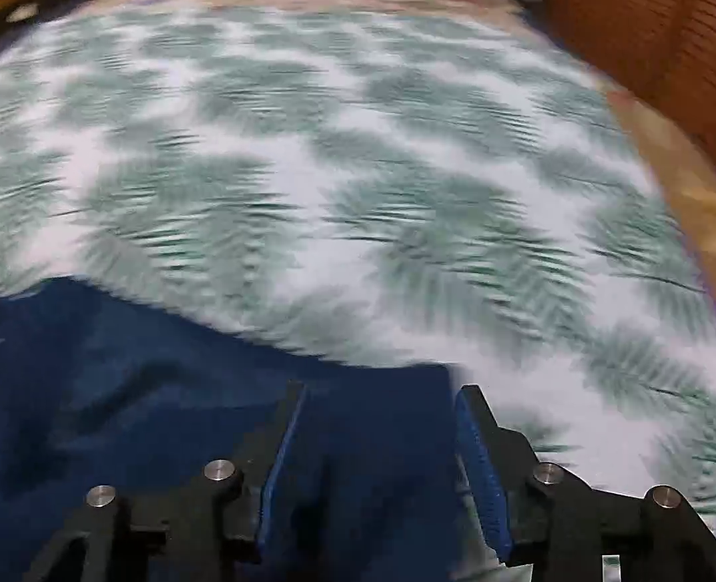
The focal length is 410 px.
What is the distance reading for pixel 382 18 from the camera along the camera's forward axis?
2.153 feet

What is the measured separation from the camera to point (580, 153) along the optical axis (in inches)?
13.72

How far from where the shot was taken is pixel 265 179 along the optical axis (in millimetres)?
303

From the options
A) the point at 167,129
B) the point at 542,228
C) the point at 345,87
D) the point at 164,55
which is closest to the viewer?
the point at 542,228

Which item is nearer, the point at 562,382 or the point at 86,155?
the point at 562,382

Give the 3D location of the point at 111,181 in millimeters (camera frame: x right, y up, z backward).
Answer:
(-205, 89, -288)

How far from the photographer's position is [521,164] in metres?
0.34

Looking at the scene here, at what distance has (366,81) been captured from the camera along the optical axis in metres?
0.43

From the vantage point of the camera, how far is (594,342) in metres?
0.23

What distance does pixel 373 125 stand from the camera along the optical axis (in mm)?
367

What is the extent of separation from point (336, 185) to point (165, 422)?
0.689ft

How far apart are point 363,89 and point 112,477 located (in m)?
0.43

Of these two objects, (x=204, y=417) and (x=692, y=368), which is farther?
(x=692, y=368)

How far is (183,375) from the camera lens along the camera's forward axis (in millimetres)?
179

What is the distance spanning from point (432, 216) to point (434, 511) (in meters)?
0.20

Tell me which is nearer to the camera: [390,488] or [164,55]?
[390,488]

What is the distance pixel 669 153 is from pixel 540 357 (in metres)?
0.33

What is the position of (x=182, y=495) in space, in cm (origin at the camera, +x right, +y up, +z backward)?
(-3.4, -3.9, -6.7)

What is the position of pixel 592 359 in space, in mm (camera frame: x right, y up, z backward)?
(146, -43, -225)

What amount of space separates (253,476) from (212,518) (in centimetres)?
1.6

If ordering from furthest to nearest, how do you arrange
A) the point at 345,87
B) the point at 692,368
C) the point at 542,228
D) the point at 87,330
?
the point at 345,87 → the point at 542,228 → the point at 692,368 → the point at 87,330

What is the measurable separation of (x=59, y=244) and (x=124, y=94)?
25.7 cm

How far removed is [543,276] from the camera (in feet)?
0.87
